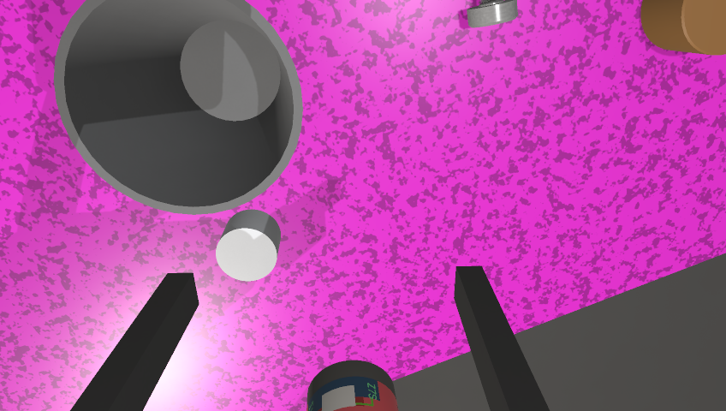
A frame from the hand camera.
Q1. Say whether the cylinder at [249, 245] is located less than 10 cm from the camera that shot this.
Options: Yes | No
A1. No

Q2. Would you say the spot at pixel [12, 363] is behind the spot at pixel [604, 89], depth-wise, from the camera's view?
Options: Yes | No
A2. Yes

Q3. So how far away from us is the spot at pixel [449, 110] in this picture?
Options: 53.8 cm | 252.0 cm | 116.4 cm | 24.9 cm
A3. 24.9 cm

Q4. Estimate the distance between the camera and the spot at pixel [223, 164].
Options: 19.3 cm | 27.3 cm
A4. 19.3 cm

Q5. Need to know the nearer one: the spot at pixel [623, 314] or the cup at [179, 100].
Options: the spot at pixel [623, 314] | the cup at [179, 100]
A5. the cup at [179, 100]

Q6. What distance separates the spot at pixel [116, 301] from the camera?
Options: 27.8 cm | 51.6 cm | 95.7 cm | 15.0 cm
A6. 27.8 cm

